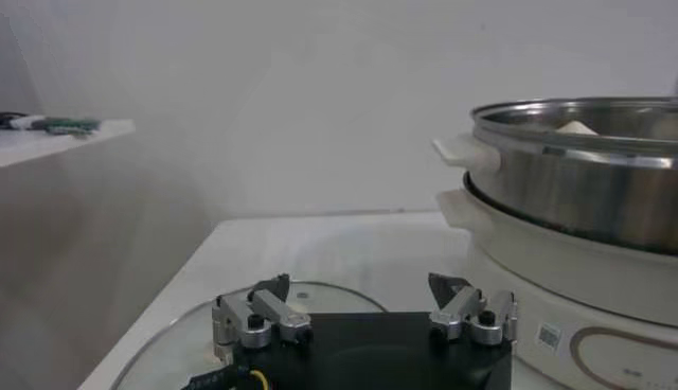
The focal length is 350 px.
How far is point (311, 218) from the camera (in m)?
0.671
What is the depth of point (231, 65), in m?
0.600
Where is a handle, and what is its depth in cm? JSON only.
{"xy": [464, 152], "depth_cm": 30.7}
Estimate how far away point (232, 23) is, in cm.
57.7
